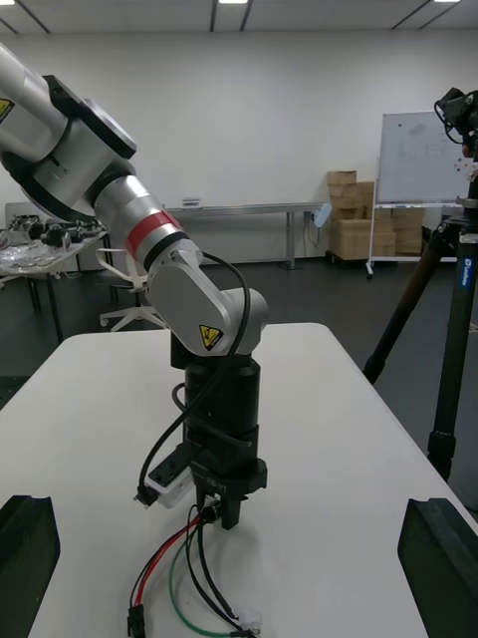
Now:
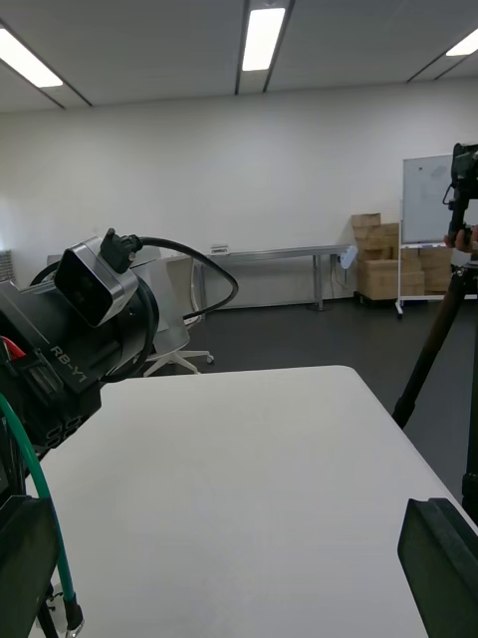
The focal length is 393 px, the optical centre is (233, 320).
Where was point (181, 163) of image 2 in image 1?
[151, 107]
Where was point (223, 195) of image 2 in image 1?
[196, 144]
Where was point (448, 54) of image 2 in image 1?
[436, 1]
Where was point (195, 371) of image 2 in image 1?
[164, 326]
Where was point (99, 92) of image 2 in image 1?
[57, 16]
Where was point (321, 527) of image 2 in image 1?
[291, 490]
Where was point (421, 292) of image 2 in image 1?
[392, 253]
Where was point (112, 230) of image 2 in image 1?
moved
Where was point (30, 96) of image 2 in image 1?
out of view
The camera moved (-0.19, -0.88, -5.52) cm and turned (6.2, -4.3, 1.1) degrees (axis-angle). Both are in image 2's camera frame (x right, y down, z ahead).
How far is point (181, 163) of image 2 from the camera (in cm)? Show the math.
Same point in image 1: (151, 107)
Lens distortion: small
Corrected for the turn = (151, 107) rotated by (-6.2, 4.3, -1.1) degrees = (181, 163)
Shift in x = 181 − 181 = 0 px, too small to triangulate
Estimated depth ≈ 522.3 cm
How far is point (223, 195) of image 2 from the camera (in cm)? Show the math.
Same point in image 1: (196, 144)
Lens distortion: small
Corrected for the turn = (196, 144) rotated by (-6.2, 4.3, -1.1) degrees = (224, 194)
Shift in x = 224 − 223 = 1 px, too small to triangulate
Estimated depth ≈ 526.9 cm
